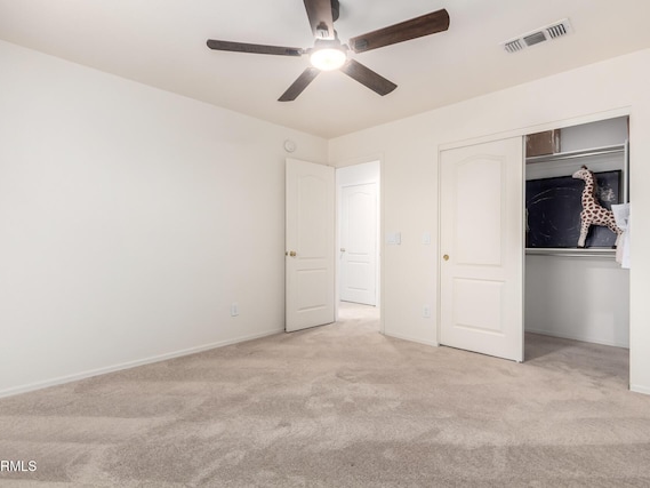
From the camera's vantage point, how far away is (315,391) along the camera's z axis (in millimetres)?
2615

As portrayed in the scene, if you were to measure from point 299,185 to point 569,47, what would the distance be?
284cm

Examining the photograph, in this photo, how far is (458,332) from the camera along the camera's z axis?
367cm

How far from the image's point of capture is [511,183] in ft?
10.8

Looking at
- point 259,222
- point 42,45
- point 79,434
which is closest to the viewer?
point 79,434

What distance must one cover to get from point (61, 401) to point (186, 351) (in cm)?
114

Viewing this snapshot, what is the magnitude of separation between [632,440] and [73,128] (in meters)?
4.26

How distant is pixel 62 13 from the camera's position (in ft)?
7.10

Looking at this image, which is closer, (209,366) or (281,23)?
(281,23)

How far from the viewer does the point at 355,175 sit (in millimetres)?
6413

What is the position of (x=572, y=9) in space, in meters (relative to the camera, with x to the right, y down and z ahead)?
(1.49, -1.41, 2.16)

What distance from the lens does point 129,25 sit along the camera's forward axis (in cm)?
230

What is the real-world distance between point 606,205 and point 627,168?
0.81 m

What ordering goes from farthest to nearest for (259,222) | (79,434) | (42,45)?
(259,222) > (42,45) > (79,434)

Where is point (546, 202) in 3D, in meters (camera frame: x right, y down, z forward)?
(2.62, -0.49, 4.25)

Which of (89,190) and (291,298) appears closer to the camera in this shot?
(89,190)

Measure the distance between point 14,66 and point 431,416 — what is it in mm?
3734

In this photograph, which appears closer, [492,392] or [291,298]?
[492,392]

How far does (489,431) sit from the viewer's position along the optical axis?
2.08 m

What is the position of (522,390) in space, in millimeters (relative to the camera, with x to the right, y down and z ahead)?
(1465, 1085, 2660)

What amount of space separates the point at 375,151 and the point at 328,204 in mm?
913

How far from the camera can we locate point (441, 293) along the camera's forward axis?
149 inches

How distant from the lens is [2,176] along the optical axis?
2472 millimetres
